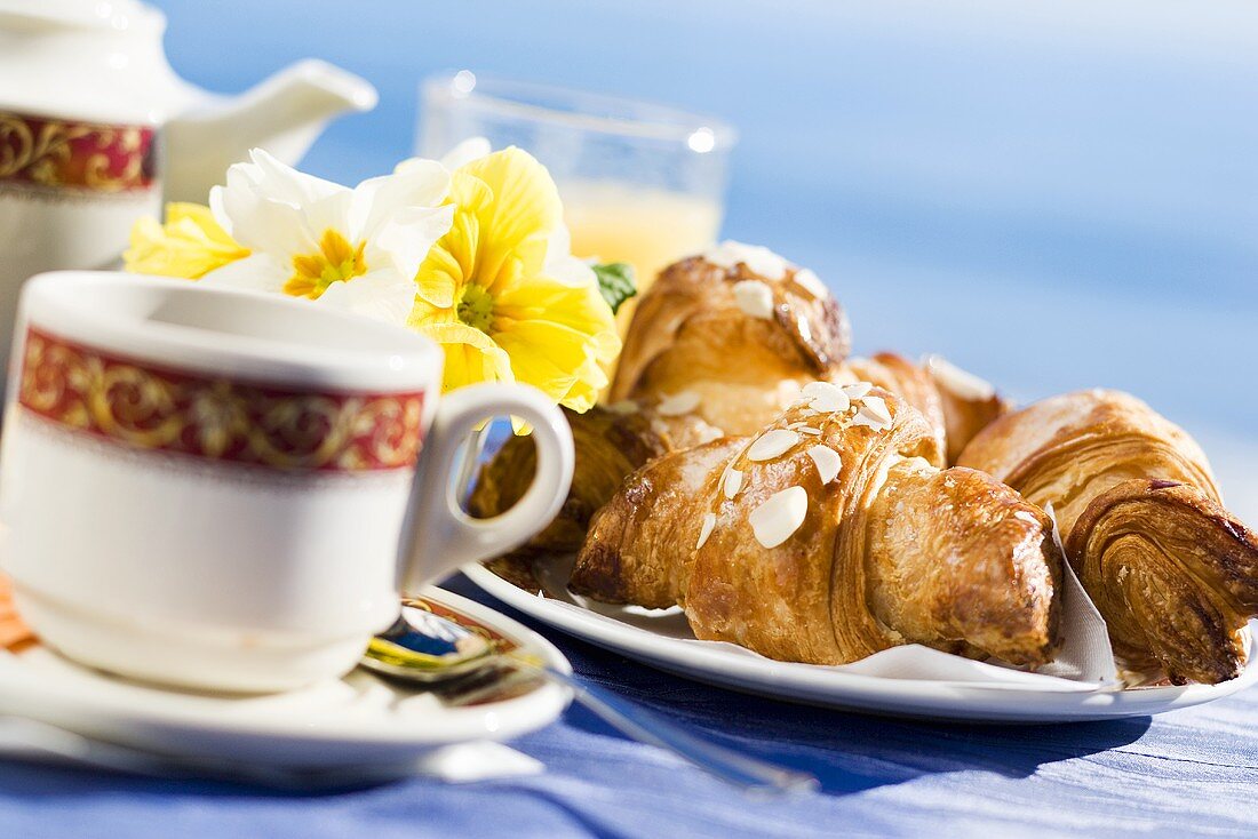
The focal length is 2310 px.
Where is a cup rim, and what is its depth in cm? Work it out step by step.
Position in the image: (222, 346)
Opposite edges: (22, 304), (440, 368)
Apparent size = sqrt((440 - 22)^2 + (368 - 304)^2) = 423 px
Real size: about 7.4 cm
Depth = focal length * real size / apparent size = 2310 * 7.4 / 423 = 40.4 cm
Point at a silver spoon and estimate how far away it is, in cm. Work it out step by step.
Position in the image: (474, 654)
Opposite edges: (387, 631), (817, 786)
Apparent size = sqrt((817 - 387)^2 + (786 - 631)^2) = 457 px
Real size: about 8.8 cm
Depth = focal length * real size / apparent size = 2310 * 8.8 / 457 = 44.5 cm
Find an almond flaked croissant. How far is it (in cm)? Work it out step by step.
Position in the image: (830, 541)
Opposite edges: (596, 518), (1057, 560)
Apparent size = sqrt((1057 - 596)^2 + (560 - 518)^2) = 463 px
Real size: about 10.3 cm
Depth = focal length * real size / apparent size = 2310 * 10.3 / 463 = 51.4 cm
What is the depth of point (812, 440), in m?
0.522
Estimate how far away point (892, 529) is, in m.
0.514
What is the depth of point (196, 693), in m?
0.417
